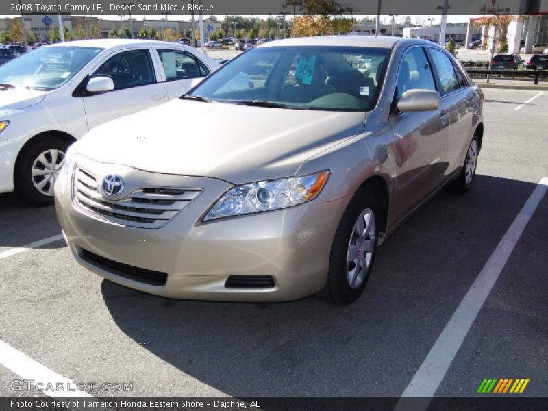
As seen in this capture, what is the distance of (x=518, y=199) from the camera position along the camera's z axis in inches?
222

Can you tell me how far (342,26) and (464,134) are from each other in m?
23.6

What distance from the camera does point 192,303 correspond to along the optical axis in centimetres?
334

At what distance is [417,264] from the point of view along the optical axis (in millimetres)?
3965

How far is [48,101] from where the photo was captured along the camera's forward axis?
522cm

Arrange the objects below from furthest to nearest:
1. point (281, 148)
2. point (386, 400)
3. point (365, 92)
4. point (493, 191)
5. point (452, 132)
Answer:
point (493, 191), point (452, 132), point (365, 92), point (281, 148), point (386, 400)

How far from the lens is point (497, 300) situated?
3398mm

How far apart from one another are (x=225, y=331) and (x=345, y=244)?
3.00ft

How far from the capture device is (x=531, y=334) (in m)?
2.98

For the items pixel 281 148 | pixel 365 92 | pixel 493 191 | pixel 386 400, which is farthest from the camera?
pixel 493 191

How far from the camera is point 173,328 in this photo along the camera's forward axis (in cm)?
304

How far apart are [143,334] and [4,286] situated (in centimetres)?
132

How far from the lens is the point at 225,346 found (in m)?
2.87

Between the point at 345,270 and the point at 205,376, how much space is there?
3.42 ft

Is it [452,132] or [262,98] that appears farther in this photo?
[452,132]

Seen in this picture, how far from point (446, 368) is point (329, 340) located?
2.20 feet

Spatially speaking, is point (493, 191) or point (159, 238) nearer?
point (159, 238)

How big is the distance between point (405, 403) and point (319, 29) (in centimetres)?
2687

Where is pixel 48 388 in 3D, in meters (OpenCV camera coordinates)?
(-1.15, 0.93, 2.49)

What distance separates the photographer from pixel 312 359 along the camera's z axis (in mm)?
2738

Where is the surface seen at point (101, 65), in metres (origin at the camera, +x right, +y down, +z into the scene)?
(-2.04, -1.66, 5.79)

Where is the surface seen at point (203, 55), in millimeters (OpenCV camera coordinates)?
(-1066, -2273, 7414)

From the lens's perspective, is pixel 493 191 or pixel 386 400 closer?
pixel 386 400
